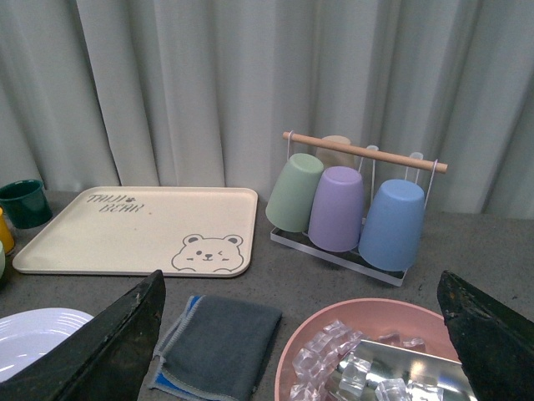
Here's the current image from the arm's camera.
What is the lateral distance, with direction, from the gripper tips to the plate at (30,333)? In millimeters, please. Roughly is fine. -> 293 mm to the left
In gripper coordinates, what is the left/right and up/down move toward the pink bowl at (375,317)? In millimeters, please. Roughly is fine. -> 102 mm to the right / 198 mm down
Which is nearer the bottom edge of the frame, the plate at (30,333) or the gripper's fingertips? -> the plate at (30,333)
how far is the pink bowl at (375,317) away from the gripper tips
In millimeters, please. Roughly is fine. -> approximately 273 mm
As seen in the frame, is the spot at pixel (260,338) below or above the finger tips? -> below
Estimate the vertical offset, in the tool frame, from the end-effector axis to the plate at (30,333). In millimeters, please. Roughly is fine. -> 262 mm down
